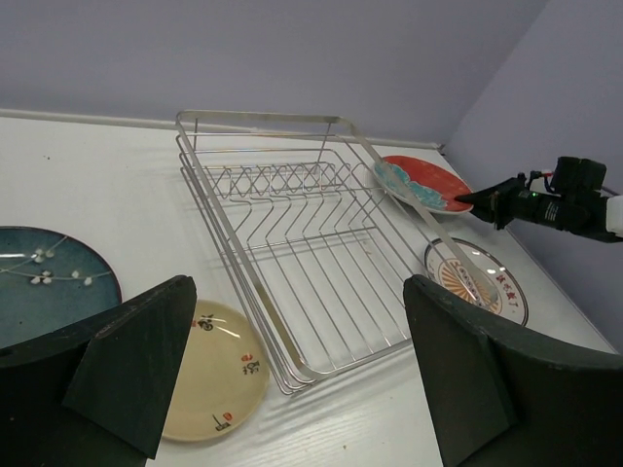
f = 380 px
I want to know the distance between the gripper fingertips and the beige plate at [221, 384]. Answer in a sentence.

The gap from the gripper tips to the beige plate at [221, 384] is around 29.9 cm.

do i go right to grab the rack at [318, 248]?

Yes.

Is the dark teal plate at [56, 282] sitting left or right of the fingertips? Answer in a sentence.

With respect to the fingers, the dark teal plate at [56, 282] is located on the left.

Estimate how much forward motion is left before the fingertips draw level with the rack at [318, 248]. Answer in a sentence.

In the pointing direction, the distance still to close between the jaws and the rack at [318, 248] is 27.8 cm.

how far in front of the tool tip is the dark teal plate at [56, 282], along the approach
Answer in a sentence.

Along where the gripper points, the separation between its tips and the dark teal plate at [56, 282] is 13.3 cm.

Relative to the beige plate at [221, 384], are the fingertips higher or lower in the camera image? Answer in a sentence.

In the camera image, the fingertips appear higher than the beige plate at [221, 384].

